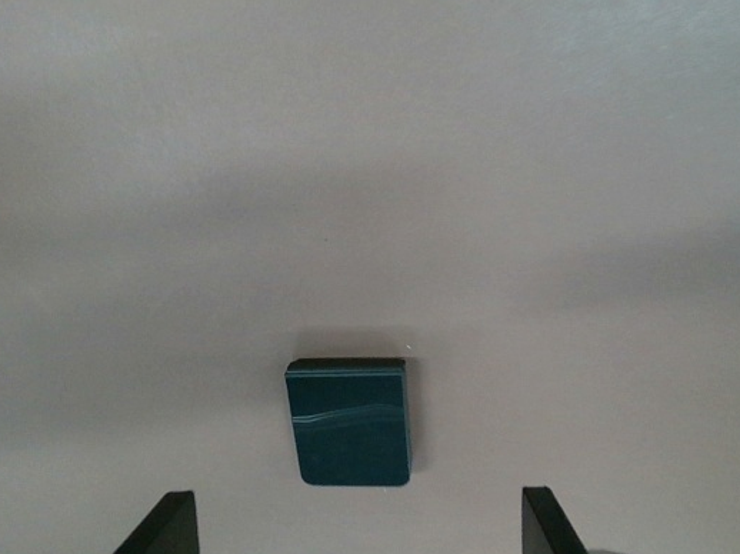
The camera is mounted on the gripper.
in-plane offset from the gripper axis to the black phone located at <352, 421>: Left by 0.014 m, then down by 0.034 m.
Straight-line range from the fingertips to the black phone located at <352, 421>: 0.169 m.
